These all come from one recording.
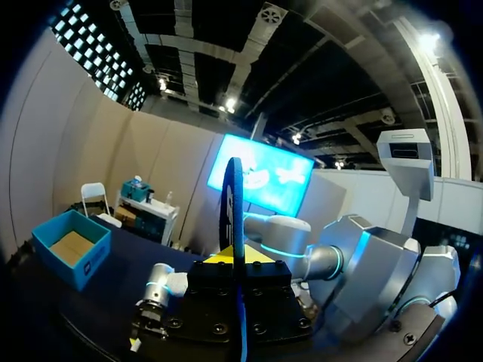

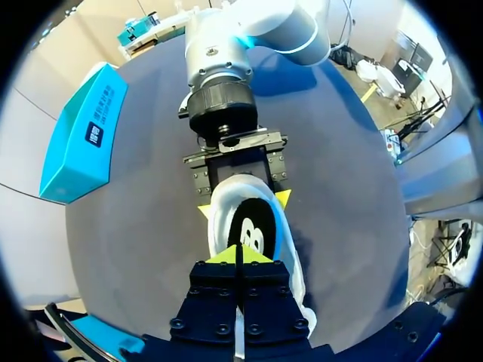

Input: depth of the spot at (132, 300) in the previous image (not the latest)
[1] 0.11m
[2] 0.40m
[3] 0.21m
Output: 2
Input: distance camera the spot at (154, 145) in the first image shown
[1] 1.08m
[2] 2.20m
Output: 2
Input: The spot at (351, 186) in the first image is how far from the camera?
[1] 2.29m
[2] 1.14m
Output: 1
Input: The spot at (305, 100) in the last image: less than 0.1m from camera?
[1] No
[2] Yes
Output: 1
